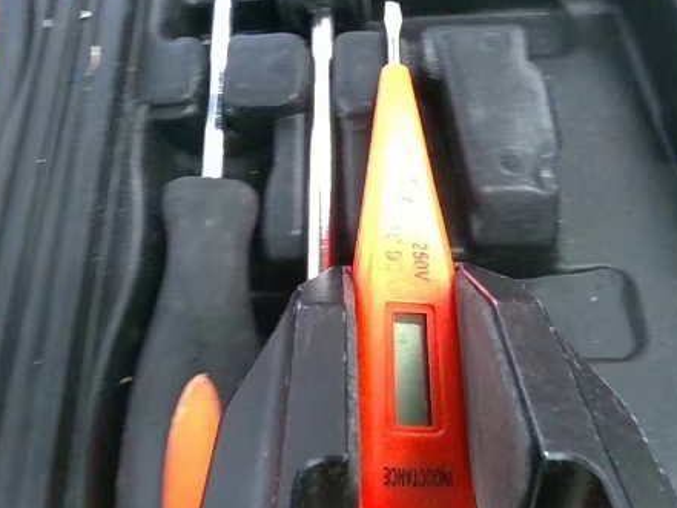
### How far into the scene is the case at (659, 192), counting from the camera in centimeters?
12.9

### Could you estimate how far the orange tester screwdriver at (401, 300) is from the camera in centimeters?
9.3

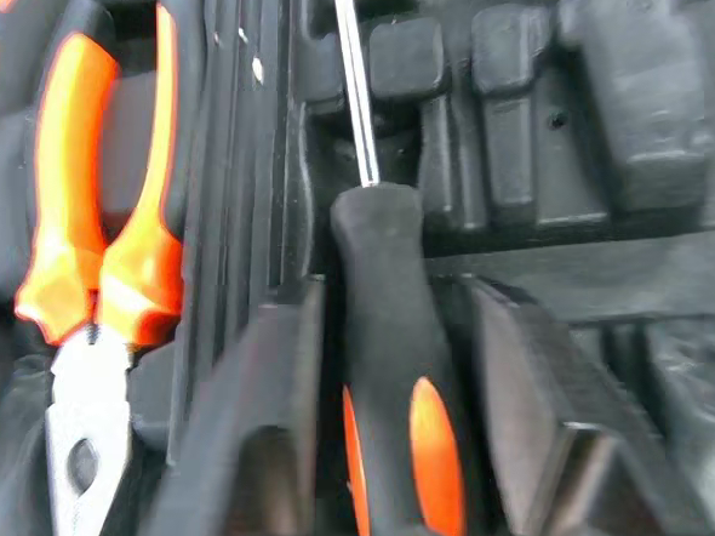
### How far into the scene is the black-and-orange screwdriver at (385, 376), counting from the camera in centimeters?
7.7

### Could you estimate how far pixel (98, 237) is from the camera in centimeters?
11.9

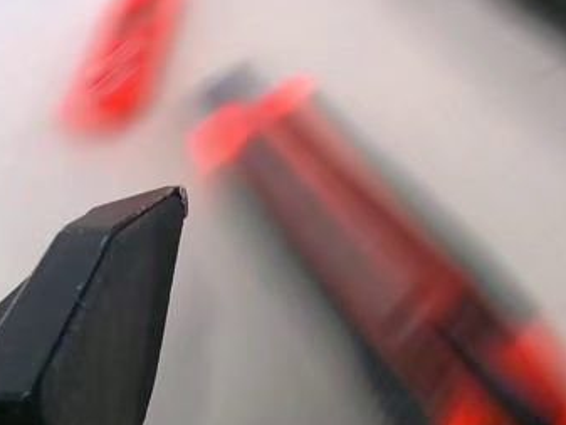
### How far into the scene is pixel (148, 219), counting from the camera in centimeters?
9.0

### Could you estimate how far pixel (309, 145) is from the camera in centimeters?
15.4

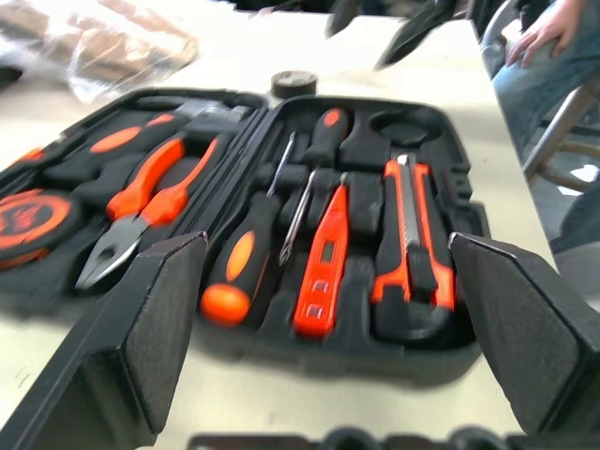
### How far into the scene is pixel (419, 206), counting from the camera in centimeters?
21.7

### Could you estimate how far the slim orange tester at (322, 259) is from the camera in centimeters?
18.7

